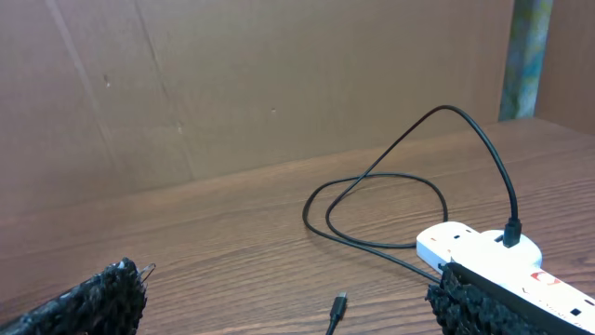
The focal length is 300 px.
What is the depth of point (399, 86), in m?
0.601
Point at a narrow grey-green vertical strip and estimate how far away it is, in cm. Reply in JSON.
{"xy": [532, 13], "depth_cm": 59.7}
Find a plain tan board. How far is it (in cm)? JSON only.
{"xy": [302, 79], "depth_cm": 58.1}
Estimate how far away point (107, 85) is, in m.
0.558
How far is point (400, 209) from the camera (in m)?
0.422
